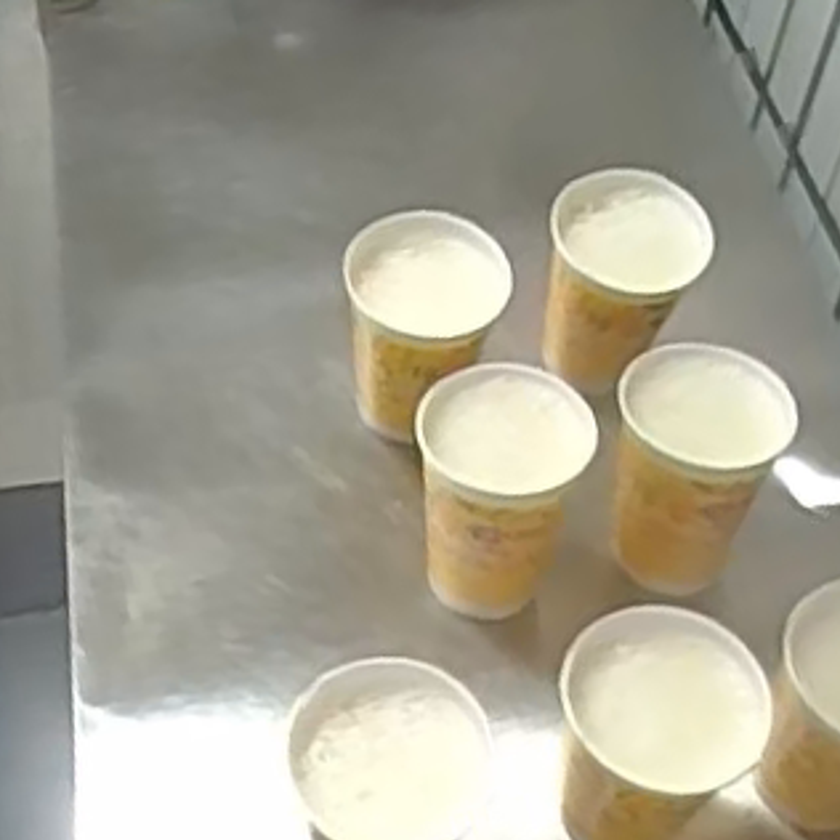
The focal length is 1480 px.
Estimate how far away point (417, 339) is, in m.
0.71
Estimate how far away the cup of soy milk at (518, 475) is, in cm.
68.9
